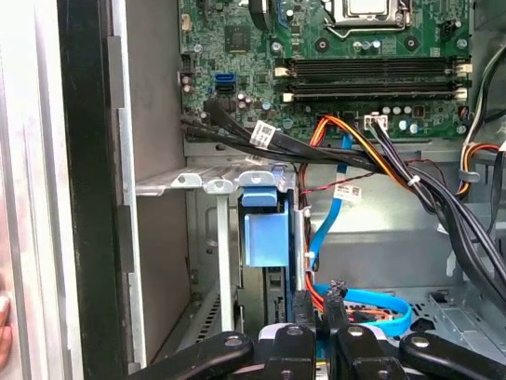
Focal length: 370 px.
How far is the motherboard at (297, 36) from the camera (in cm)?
31.0
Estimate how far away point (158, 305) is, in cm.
24.6
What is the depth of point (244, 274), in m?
0.186
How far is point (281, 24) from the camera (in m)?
0.304
